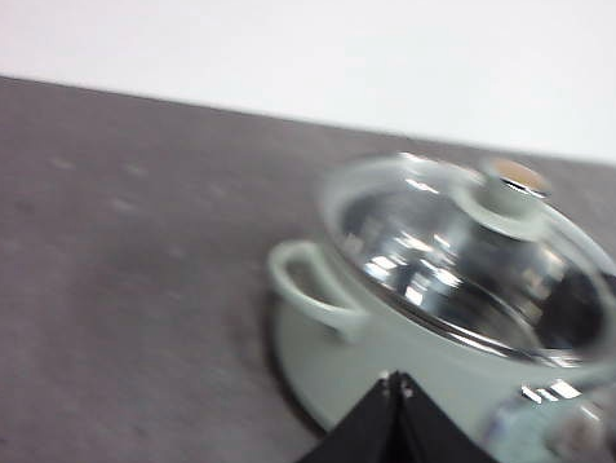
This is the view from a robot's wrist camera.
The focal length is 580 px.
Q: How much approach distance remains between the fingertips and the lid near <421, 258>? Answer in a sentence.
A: To be level with the lid near <421, 258>, the gripper must still advance 36 centimetres.
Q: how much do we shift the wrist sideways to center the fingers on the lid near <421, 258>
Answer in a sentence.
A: The off-center distance of the lid near <421, 258> from the gripper centerline is 2 centimetres right.
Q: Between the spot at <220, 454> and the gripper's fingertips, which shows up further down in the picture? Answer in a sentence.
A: The spot at <220, 454> is further down in the picture.
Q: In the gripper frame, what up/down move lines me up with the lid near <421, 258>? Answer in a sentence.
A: The TCP, moving up or down in the gripper frame to center on the lid near <421, 258>, needs to go 9 centimetres down.
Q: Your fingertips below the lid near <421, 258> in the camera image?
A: Yes.
